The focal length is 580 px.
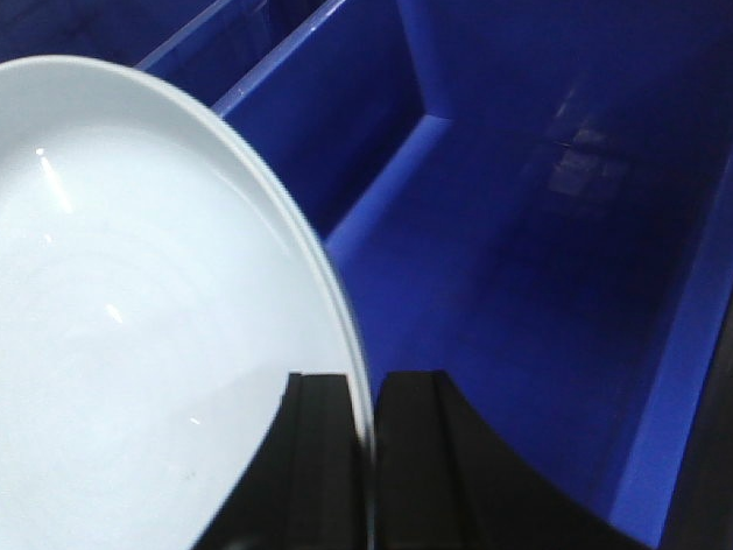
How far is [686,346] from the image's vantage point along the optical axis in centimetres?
25.3

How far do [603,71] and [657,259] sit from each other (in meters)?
0.167

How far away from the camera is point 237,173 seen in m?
0.130

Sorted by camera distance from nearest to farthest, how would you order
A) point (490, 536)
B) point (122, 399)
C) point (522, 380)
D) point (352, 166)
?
point (490, 536)
point (122, 399)
point (522, 380)
point (352, 166)

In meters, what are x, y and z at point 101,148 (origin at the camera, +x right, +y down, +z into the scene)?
(-0.067, -0.032, 0.146)

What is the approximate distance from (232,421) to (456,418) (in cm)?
6.8

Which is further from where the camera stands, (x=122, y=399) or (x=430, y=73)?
(x=430, y=73)

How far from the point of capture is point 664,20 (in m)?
0.437

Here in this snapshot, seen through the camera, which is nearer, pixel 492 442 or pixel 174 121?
pixel 492 442

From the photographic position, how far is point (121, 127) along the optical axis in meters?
0.140

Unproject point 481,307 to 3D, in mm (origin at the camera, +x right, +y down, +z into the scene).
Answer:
(95, 26, 476)

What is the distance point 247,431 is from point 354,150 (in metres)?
0.462

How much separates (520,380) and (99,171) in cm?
35.0

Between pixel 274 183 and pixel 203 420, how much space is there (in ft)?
0.219

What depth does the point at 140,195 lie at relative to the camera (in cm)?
14.6

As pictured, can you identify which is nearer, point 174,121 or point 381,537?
point 381,537

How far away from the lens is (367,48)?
1.767 ft

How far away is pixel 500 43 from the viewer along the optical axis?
528 millimetres

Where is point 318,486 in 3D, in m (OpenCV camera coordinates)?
(-0.006, 0.029, 0.079)

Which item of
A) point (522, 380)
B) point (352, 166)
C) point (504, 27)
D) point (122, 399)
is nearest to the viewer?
point (122, 399)

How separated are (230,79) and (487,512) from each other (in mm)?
580

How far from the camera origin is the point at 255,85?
44.8cm

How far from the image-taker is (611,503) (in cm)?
21.4
